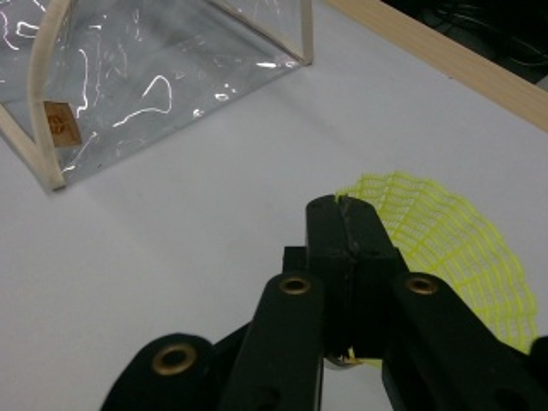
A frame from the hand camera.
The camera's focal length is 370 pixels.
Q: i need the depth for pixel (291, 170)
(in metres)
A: approximately 0.28 m
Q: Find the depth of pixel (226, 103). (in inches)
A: approximately 13 in
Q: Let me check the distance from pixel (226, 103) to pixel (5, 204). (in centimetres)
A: approximately 18 cm
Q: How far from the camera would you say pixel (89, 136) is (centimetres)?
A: approximately 30 cm
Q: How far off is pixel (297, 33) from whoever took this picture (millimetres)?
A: approximately 379 mm
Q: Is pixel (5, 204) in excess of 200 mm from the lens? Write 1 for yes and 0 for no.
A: 1
